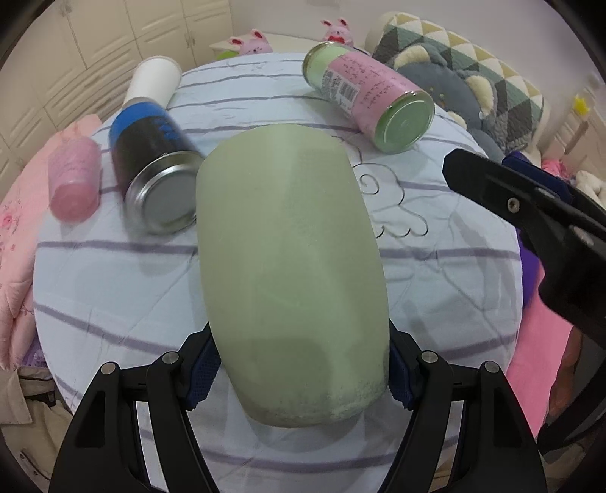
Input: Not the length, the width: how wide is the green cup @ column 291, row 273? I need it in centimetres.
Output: About 7 centimetres.
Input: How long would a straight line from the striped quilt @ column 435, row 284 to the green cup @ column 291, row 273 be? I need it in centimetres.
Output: I get 11 centimetres.
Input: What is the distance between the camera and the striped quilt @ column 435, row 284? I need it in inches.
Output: Roughly 5 inches from the viewpoint.
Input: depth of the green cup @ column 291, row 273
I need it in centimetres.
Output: I'd say 6 centimetres.
